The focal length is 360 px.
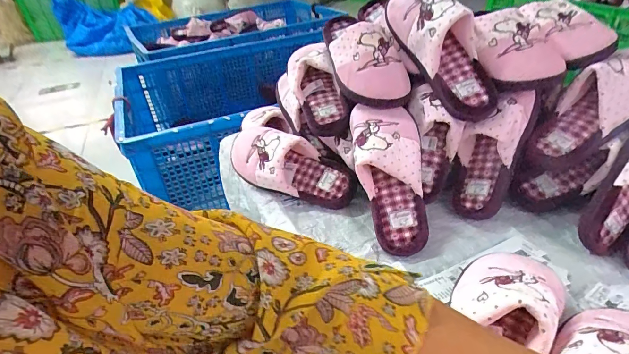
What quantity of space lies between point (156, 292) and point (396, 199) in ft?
1.25

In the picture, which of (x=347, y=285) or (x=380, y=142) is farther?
(x=380, y=142)

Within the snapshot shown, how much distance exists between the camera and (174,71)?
4.164 feet

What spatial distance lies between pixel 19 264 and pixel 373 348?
19.9 centimetres

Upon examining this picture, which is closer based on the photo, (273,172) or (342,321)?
(342,321)

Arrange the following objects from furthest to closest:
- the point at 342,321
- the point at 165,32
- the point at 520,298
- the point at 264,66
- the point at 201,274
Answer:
the point at 165,32, the point at 264,66, the point at 520,298, the point at 342,321, the point at 201,274

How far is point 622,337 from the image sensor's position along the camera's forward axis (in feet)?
1.03

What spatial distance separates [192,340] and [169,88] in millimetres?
1255

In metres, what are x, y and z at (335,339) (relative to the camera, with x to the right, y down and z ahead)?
(0.014, 0.110, 0.243)

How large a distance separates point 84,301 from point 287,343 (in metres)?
0.13

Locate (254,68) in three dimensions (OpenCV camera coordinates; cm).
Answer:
(-23.6, -43.0, 141.5)

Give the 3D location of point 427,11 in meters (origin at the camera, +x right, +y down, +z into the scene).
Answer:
(0.164, -0.240, 0.518)

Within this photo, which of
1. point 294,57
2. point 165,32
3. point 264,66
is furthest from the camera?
point 165,32

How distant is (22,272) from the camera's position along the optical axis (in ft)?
0.50

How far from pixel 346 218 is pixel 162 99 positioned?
1.11m

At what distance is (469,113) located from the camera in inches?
20.00

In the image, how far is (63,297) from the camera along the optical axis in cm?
16.8

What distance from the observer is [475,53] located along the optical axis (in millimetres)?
529

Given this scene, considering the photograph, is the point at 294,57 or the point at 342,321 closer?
the point at 342,321

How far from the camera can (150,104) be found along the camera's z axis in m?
1.35

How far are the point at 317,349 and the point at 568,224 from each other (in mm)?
466

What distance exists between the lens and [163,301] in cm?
20.4

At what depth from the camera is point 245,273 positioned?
9.29 inches
